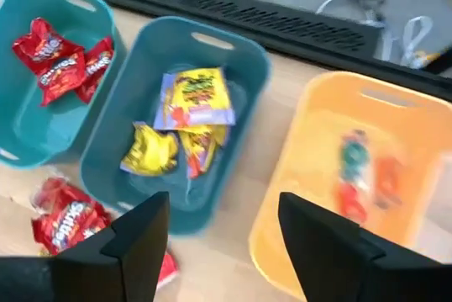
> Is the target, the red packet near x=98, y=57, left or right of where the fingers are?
Left.
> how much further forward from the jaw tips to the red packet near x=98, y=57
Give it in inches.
11.1 inches.
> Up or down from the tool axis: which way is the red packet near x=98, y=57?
Up.
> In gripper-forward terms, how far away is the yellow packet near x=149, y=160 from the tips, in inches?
7.7 inches.
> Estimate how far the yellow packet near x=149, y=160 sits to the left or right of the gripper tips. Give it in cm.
6.9 centimetres left.
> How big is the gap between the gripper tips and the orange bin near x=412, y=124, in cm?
25.7 centimetres.
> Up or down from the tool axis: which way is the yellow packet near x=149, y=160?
Down.
